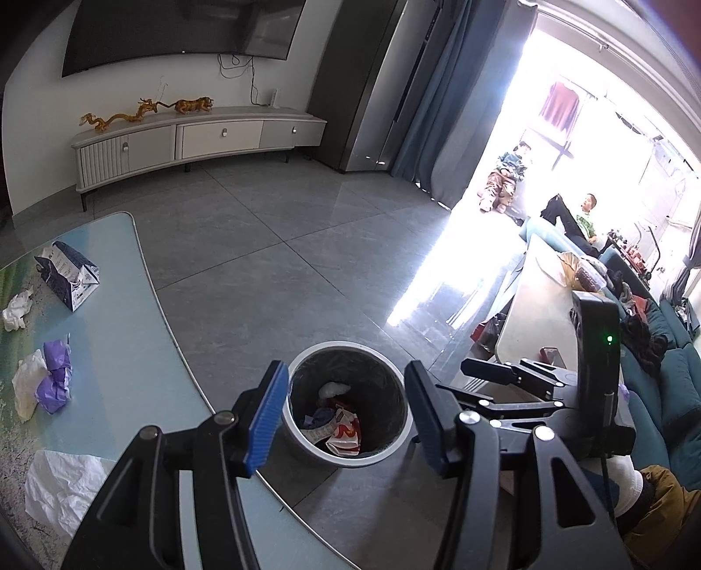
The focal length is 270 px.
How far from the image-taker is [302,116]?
1652 millimetres

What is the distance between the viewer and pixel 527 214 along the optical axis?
2819 mm

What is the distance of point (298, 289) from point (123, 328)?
2.492 ft

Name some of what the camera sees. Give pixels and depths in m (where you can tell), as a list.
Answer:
- crumpled white sheet (59, 489)
- red-and-white wrapper (344, 434): 0.488 m
- dark printed pouch (68, 274)
- glass table (118, 333)
- white tissue (29, 386)
- pale wad (334, 388): 0.582 m

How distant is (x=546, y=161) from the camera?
8.269ft

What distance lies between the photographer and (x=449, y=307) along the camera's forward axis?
1154 mm

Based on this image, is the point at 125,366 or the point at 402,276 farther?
the point at 402,276

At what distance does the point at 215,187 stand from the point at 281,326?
1036 mm

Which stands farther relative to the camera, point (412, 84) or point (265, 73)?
point (412, 84)

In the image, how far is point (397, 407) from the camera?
0.479m

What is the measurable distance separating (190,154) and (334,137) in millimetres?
1102

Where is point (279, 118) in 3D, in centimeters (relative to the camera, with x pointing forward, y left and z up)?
(150.9, 46.2, 120.8)

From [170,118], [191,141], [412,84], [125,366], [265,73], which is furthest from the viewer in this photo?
[412,84]

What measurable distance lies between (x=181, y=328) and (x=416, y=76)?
91.92 inches

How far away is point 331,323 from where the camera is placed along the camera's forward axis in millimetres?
894

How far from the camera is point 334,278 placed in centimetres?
106.3

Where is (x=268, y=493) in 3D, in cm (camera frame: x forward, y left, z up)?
(15.9, 6.0, -15.2)

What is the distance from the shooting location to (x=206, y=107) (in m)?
1.191
